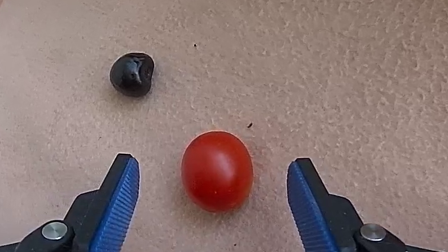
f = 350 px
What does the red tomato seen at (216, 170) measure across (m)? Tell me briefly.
Edge to edge, the red tomato seen at (216, 170) spans 0.030 meters.

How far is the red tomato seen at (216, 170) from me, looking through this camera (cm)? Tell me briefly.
Looking through the camera, the red tomato seen at (216, 170) is about 13.3 centimeters away.

